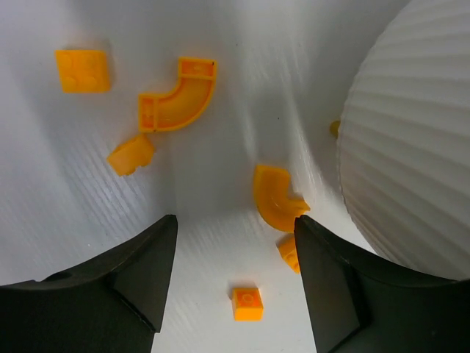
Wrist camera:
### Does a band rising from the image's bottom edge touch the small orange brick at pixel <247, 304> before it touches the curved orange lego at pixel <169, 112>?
yes

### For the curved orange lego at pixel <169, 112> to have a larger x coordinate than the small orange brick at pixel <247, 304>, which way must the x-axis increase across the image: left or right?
left

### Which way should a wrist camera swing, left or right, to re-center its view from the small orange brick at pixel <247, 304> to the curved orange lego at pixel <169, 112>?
left

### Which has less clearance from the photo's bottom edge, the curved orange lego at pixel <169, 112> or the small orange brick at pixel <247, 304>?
the small orange brick

